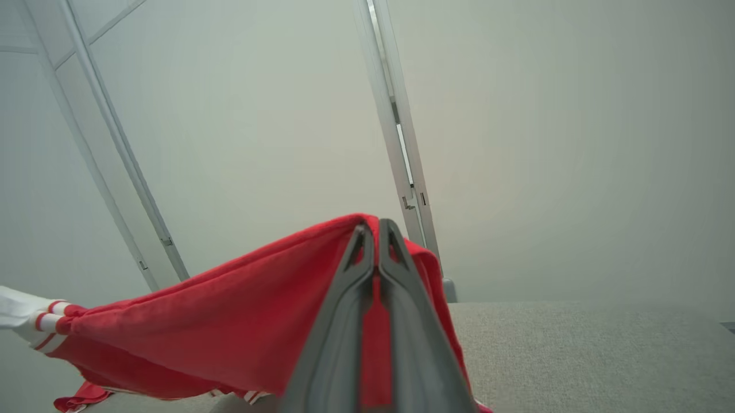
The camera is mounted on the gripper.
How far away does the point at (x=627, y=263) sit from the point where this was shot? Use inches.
22 inches, roughly.

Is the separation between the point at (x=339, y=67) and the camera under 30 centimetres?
no

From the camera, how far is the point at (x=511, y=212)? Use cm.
That's 59 centimetres.

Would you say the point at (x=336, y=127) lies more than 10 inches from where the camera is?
yes

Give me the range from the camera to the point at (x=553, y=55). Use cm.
Approximately 48 centimetres.

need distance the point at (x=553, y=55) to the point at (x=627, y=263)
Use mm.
Just about 431 millimetres.

